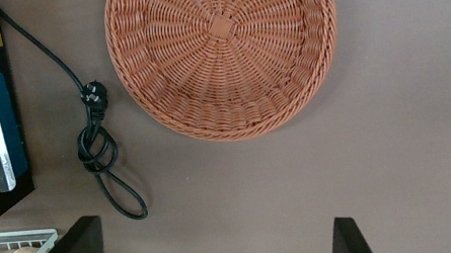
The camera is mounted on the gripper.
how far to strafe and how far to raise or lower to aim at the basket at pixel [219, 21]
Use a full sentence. For the TCP to aim directly at the basket at pixel [219, 21], the required in-plane correction is 27 mm to the left and 92 mm up.
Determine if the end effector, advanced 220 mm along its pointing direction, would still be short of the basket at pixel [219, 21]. Yes
